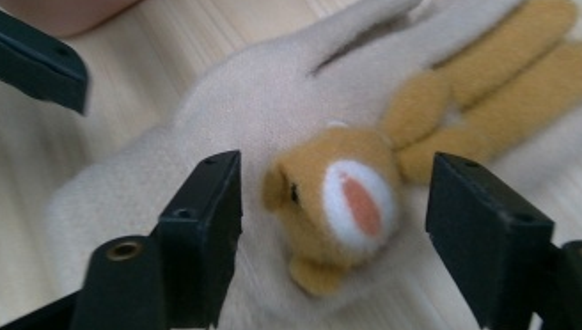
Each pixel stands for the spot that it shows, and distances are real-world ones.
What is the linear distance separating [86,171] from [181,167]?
0.04 m

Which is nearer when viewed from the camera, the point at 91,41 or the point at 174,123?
the point at 174,123

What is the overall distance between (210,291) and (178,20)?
15.7 cm

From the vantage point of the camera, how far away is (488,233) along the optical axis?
0.235 feet

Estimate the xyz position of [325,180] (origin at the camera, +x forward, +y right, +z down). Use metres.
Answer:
(0.104, 0.009, 0.004)

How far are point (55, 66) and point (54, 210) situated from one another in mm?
47

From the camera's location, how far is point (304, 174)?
0.11 metres

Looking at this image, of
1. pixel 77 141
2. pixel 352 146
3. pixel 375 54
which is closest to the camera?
pixel 352 146

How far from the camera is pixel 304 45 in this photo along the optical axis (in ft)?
0.43

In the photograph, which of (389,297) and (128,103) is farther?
(128,103)

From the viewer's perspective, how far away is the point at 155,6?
19.4cm

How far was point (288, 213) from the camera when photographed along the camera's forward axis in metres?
0.11

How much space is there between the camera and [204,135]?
12.6cm

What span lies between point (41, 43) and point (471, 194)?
0.12 m

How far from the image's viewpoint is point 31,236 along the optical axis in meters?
0.17

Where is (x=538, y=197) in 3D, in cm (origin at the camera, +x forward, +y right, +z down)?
(14.2, 9.2, 1.2)

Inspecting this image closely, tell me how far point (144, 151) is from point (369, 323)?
0.10 metres

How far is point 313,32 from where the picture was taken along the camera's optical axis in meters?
0.13

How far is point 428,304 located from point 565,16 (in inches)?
4.43

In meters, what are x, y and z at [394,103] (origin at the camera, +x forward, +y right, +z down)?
(0.122, 0.033, -0.020)

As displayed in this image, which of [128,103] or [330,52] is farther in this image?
[128,103]

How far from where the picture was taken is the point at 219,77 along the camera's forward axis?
131mm

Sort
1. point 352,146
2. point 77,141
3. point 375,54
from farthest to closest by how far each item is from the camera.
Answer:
point 77,141 → point 375,54 → point 352,146
